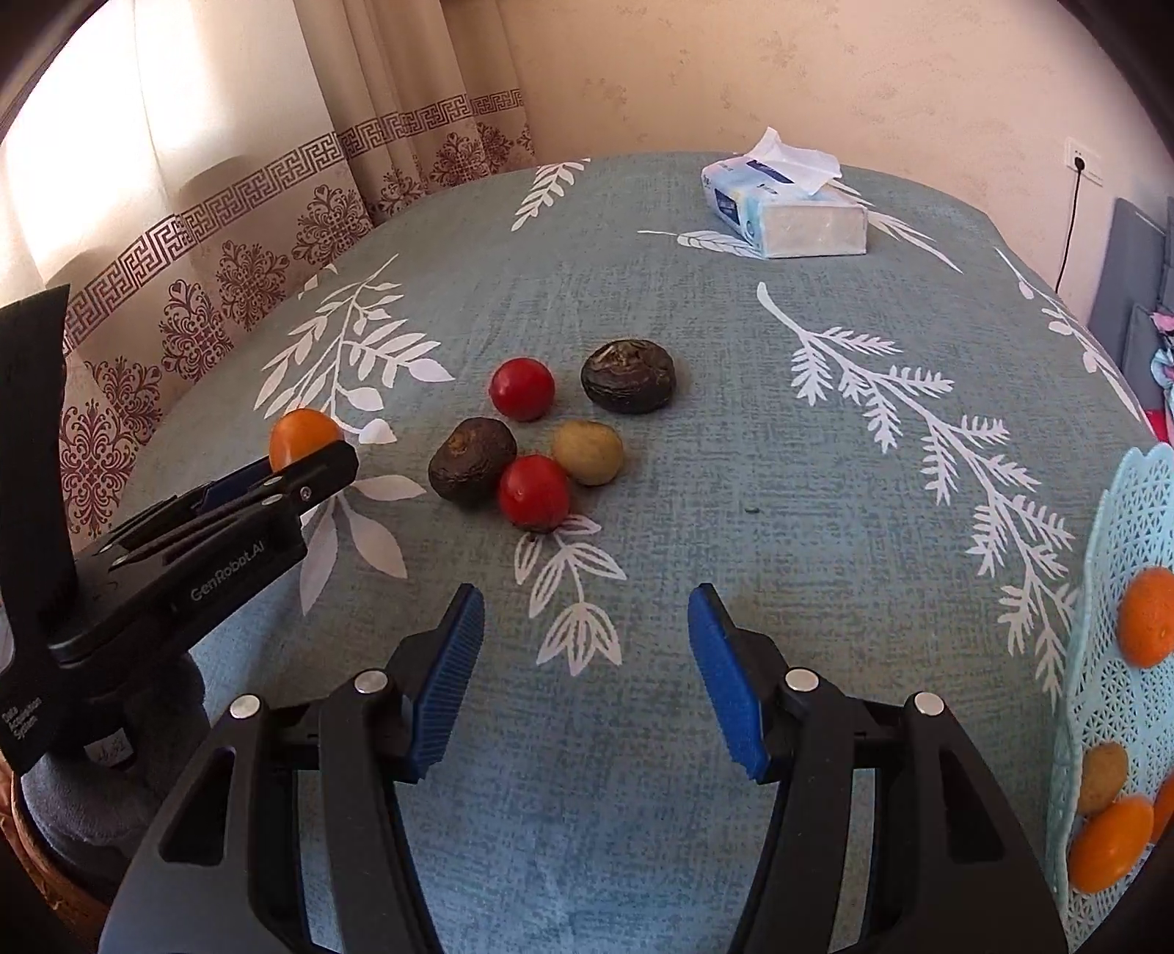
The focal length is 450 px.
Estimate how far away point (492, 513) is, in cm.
17.7
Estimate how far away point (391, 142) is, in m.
0.491
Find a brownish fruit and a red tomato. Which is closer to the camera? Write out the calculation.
Brownish fruit: at (585, 448), depth ≈ 16.4 cm
Red tomato: at (523, 382), depth ≈ 19.5 cm
Compare the depths: 16.4 < 19.5
Answer: brownish fruit
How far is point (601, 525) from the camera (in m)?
0.164
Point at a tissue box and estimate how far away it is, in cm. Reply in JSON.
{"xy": [772, 213], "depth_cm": 24.1}
